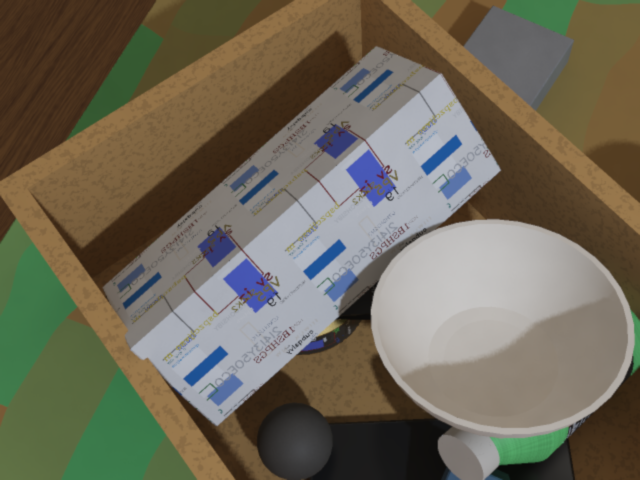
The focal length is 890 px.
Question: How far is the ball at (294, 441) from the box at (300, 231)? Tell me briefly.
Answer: roughly 4.7 inches

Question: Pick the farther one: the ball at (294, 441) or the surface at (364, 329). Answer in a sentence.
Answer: The surface at (364, 329) is deeper.

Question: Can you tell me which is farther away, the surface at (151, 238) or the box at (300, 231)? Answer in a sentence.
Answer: It's the surface at (151, 238).

